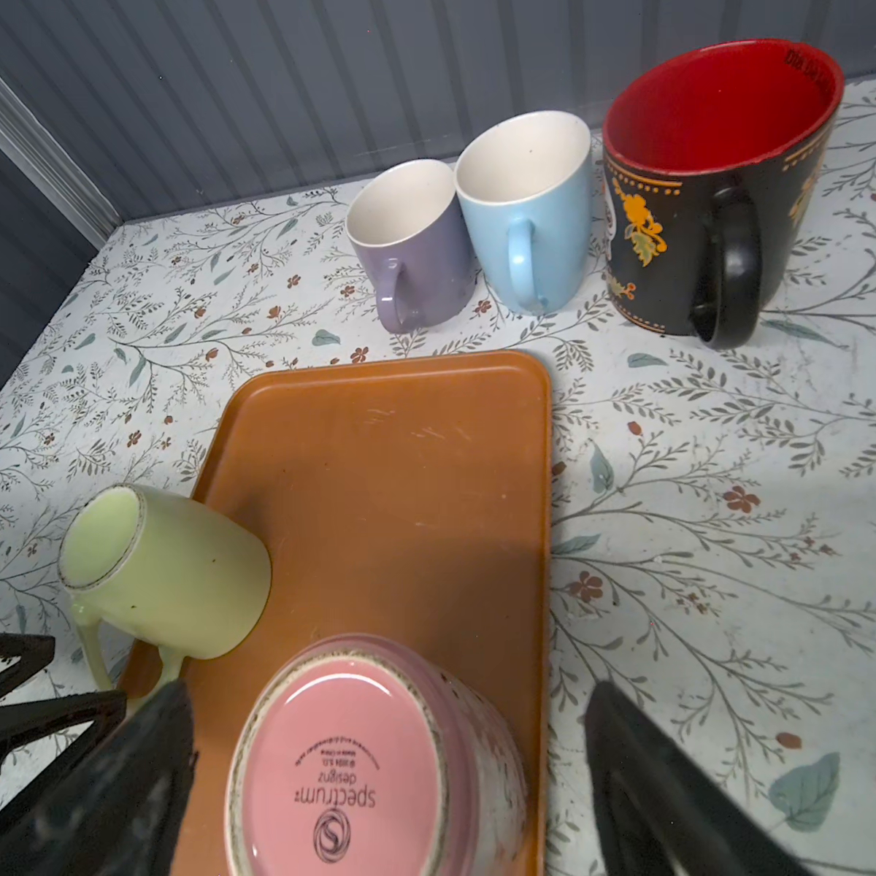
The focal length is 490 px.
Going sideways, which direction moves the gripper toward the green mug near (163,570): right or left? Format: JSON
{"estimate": "left"}
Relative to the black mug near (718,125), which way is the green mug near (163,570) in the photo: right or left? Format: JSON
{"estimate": "left"}
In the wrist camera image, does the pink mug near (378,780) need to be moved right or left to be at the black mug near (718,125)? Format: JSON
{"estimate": "right"}
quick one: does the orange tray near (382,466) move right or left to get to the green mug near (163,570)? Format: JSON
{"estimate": "left"}
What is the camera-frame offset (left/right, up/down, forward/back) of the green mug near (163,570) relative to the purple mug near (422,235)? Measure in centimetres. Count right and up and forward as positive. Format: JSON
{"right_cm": -14.3, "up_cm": -19.2, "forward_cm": -6.6}
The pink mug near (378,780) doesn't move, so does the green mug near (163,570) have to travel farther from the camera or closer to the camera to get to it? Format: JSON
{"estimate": "closer"}
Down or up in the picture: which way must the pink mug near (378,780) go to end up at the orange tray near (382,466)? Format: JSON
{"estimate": "up"}
